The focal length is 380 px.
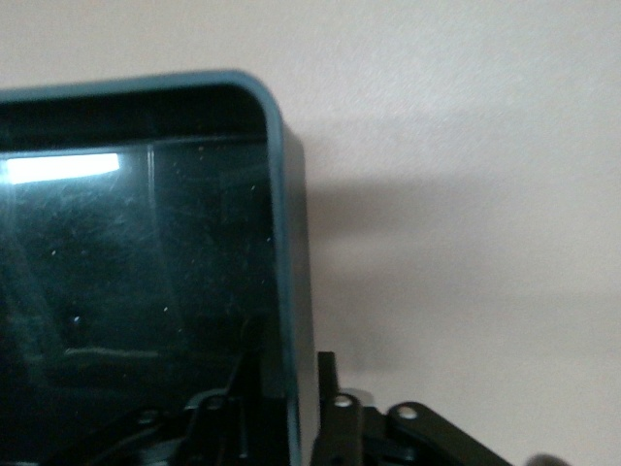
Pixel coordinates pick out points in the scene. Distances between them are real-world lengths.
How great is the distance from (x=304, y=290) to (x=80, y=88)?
0.111 metres

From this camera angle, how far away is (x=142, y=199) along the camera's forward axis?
0.220m

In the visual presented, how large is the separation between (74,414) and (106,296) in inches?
3.75

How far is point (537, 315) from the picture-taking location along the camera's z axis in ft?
0.672

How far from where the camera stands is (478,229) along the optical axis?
199mm

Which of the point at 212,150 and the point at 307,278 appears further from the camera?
the point at 212,150

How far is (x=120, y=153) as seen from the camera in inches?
8.50

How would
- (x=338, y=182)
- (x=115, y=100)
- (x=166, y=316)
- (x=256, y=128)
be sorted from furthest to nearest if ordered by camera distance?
(x=166, y=316) → (x=338, y=182) → (x=256, y=128) → (x=115, y=100)

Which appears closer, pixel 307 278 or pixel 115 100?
pixel 115 100

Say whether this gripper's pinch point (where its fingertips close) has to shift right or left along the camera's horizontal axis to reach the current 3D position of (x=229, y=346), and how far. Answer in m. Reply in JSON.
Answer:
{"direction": "left", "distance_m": 0.041}

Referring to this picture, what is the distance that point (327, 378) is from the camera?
0.443ft

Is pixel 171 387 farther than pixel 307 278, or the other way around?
pixel 171 387

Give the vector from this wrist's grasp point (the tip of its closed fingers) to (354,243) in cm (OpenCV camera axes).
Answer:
(3.4, -5.5, 4.5)

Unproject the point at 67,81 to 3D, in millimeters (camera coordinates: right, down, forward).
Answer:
(-141, -88, 213)

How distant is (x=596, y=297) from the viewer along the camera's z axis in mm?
199

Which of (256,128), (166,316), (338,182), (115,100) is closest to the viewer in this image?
(115,100)

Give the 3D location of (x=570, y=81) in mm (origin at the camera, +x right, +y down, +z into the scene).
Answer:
(124, -74, 180)

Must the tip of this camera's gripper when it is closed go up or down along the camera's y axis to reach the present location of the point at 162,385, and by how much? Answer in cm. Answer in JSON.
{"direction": "down", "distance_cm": 4.0}

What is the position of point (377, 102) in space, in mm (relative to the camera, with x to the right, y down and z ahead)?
(33, -68, 193)

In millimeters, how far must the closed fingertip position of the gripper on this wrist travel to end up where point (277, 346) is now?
67

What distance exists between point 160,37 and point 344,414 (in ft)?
0.666

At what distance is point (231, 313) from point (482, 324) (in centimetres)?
14.6

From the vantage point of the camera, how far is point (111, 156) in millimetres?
217

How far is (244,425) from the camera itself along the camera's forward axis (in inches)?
4.92

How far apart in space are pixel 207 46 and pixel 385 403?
0.229m

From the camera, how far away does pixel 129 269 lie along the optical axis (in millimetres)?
230
